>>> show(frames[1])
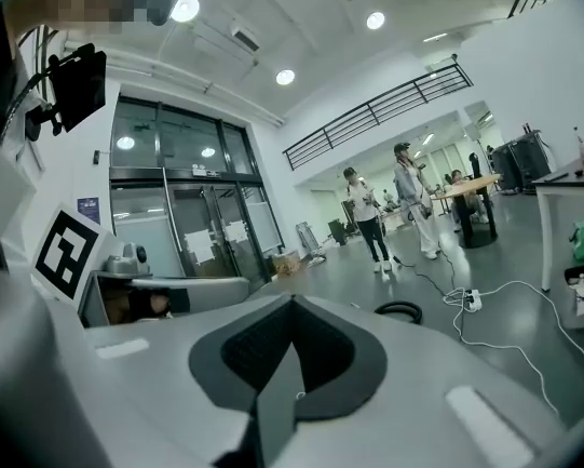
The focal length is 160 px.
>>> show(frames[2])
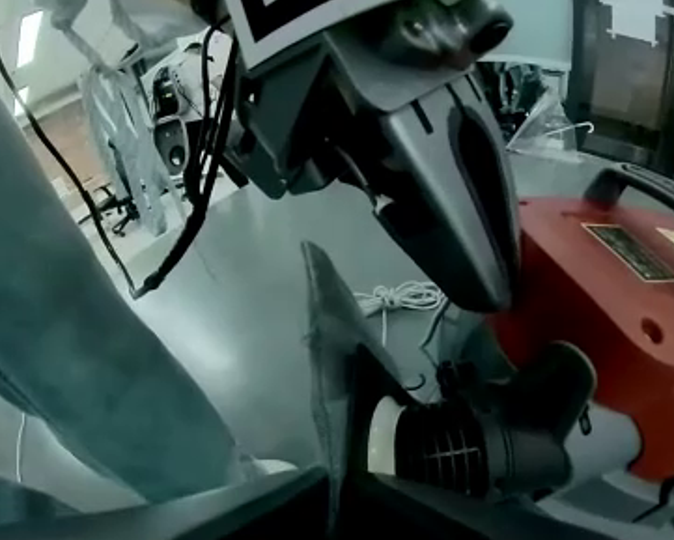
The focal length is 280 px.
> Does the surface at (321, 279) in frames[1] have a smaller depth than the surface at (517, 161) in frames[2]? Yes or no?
No.
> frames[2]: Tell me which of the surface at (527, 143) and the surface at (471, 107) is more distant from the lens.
The surface at (527, 143).
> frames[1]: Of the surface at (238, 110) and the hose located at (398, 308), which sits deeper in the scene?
The surface at (238, 110).
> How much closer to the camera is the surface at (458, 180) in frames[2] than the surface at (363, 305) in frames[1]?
1.54 metres.
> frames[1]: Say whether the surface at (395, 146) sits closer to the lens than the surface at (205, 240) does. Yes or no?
Yes.
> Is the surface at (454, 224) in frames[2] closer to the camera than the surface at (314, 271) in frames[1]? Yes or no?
Yes.
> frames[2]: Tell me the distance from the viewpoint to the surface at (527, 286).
0.14 metres.
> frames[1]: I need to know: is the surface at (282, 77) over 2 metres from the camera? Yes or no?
Yes.
